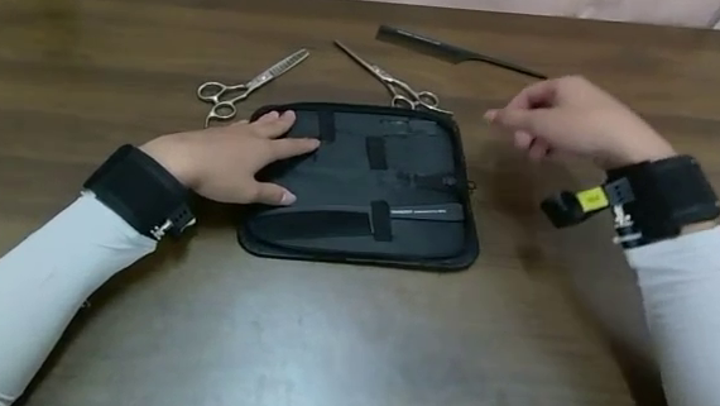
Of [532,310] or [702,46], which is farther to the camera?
[702,46]

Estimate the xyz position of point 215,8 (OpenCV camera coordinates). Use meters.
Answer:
(-0.180, -0.271, 0.718)

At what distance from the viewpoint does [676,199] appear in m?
0.459

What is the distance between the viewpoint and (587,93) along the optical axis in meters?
0.513

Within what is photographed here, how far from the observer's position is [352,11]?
0.747m

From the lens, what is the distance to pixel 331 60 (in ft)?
2.225

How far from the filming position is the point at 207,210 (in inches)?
20.84

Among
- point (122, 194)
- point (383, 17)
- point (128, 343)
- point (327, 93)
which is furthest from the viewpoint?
point (383, 17)

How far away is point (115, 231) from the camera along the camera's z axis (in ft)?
1.376

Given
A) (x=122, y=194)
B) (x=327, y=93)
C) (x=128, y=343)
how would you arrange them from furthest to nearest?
(x=327, y=93)
(x=128, y=343)
(x=122, y=194)

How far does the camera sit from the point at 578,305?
22.09 inches

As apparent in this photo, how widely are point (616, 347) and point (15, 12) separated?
731mm

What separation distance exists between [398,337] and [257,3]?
483 mm

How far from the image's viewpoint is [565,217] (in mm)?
514

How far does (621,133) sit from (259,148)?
0.916 feet

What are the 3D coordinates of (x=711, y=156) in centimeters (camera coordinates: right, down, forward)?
(35.3, -5.6, 68.6)

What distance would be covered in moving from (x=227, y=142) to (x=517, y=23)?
18.52 inches

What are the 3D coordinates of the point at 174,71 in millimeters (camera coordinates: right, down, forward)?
(-203, -160, 630)

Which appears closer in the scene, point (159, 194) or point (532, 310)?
point (159, 194)

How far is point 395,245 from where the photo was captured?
55.1 centimetres

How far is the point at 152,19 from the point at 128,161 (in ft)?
1.105

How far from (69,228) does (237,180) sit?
137 millimetres
